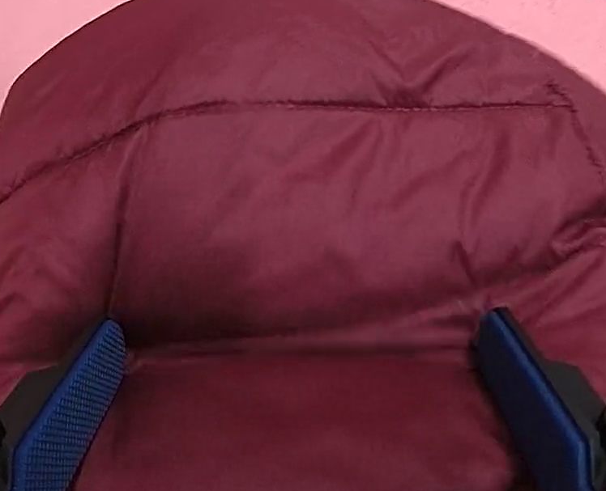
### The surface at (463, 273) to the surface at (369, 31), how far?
A straight line from the surface at (463, 273) to the surface at (369, 31) would be 0.070 m long.

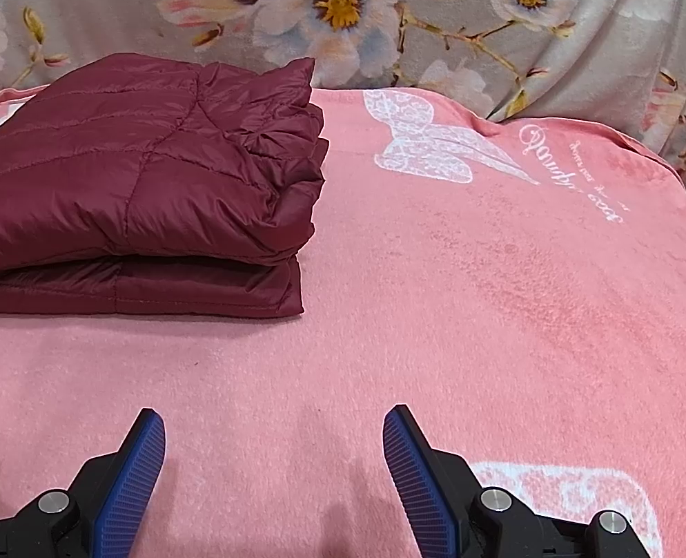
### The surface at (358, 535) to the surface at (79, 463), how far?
A straight line from the surface at (358, 535) to the surface at (79, 463) would be 0.106 m long.

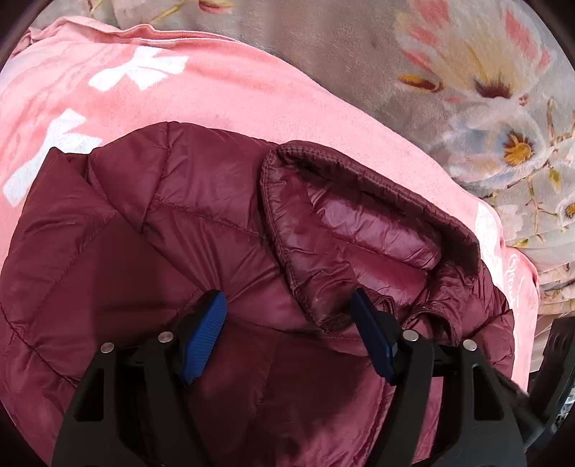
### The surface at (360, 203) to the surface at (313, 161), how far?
A straight line from the surface at (360, 203) to the surface at (313, 161) would be 0.063 m long.

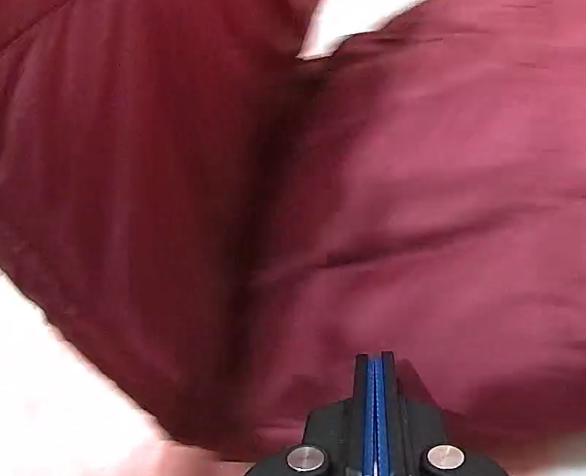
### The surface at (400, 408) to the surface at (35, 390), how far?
A straight line from the surface at (400, 408) to the surface at (35, 390) would be 0.394 m long.

